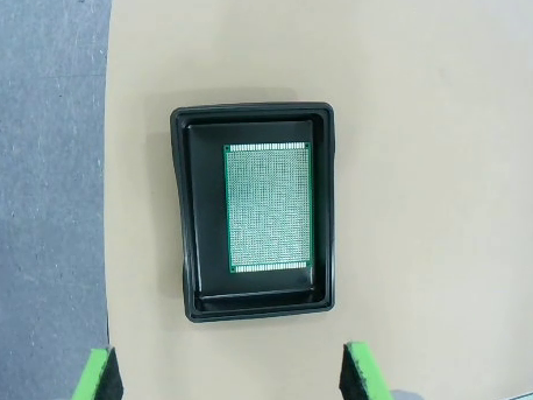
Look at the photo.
- Looking at the picture, what's the actual width of the black tray near (x=219, y=294)?
- 13.2 centimeters
- teleop here, will the green board near (x=268, y=176) fit between the pads at 12 centimeters open?
- Yes.
- In the real world which is larger: the green board near (x=268, y=176) or the black tray near (x=219, y=294)?
- the black tray
